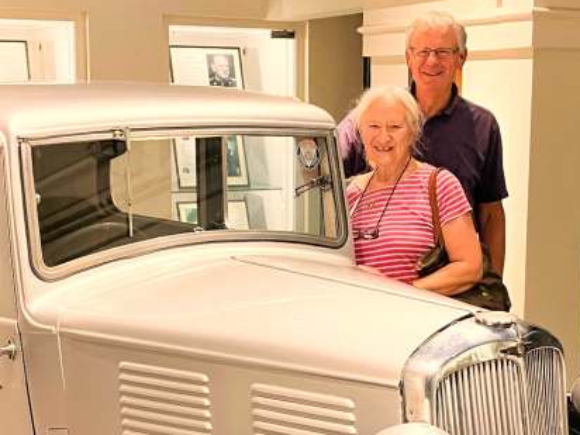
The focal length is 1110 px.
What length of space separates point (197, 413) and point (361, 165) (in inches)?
56.3

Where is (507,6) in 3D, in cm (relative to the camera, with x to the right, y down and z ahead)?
(85, -82, 432)

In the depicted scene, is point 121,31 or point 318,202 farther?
point 121,31

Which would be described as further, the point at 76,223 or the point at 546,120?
the point at 546,120

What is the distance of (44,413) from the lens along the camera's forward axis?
8.55 feet

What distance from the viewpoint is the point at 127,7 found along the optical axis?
6.20 metres

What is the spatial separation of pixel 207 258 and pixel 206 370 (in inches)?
21.4

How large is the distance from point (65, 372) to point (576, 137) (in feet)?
8.46

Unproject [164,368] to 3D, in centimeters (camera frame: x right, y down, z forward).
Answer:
(-27, 33, 240)

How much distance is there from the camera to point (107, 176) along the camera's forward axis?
280 centimetres

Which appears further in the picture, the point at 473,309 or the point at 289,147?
the point at 289,147

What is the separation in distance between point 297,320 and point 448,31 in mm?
1495

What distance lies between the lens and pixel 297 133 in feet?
10.2

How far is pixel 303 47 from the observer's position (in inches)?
267

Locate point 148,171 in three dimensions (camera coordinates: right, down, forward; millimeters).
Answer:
(-365, -119, 2882)

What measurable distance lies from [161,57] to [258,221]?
3.47m

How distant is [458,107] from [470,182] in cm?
24

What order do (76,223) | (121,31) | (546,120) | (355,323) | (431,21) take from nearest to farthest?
(355,323), (76,223), (431,21), (546,120), (121,31)

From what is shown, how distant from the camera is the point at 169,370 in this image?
2.39 metres

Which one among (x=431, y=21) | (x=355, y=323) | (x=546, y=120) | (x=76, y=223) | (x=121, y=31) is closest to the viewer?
(x=355, y=323)

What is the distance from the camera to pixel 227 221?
2958 mm

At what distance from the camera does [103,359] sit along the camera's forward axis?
2487 millimetres

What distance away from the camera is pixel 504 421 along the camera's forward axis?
7.01 feet
